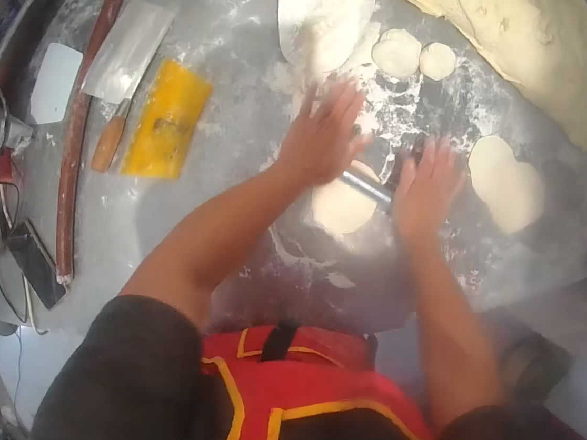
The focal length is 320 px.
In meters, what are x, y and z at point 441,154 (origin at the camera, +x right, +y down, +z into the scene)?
(0.226, -0.099, 0.451)

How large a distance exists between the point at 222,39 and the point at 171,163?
0.205m

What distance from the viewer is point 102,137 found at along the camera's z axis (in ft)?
1.353

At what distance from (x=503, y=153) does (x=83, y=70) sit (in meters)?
0.744

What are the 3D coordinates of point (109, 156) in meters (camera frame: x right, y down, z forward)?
(-0.277, -0.090, 0.421)

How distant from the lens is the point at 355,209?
479 mm

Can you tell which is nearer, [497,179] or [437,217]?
[437,217]

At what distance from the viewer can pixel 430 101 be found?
48.1 cm

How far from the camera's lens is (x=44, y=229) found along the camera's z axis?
1.462 ft

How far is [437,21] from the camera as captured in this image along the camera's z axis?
465mm

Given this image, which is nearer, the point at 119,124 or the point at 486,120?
the point at 119,124

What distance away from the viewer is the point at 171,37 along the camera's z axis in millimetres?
430

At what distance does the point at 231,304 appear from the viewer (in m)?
0.491

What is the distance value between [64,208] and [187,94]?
0.266 meters

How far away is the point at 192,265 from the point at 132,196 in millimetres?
221

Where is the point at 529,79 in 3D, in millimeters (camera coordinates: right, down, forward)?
(441, -261, 445)

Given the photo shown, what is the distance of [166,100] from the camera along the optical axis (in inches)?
17.09

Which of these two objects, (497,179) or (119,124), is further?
(497,179)

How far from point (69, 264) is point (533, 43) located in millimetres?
892

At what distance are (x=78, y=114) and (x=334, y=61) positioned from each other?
412mm

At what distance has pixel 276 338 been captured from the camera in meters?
0.415
